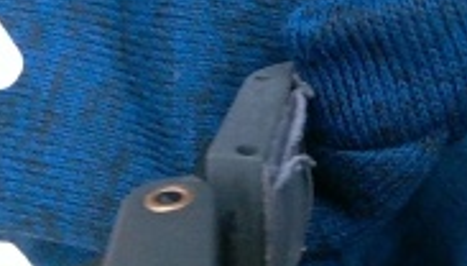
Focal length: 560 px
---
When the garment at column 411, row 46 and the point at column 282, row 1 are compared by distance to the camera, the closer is the garment at column 411, row 46.
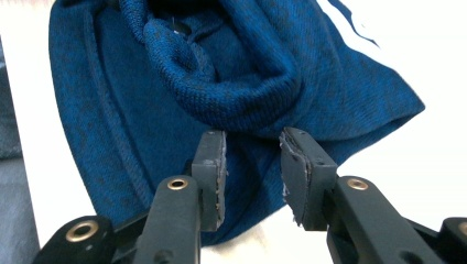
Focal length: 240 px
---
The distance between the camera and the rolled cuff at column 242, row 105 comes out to 3.7 inches.
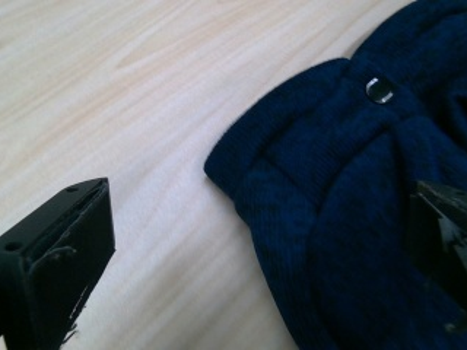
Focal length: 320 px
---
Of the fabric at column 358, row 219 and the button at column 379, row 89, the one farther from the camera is the button.
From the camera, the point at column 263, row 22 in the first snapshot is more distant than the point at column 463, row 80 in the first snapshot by 1.1 inches.
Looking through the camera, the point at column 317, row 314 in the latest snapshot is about 4.3 inches away.
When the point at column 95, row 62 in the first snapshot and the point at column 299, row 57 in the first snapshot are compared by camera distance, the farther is the point at column 95, row 62 in the first snapshot.
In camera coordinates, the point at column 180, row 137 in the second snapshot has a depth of 5.8 inches.
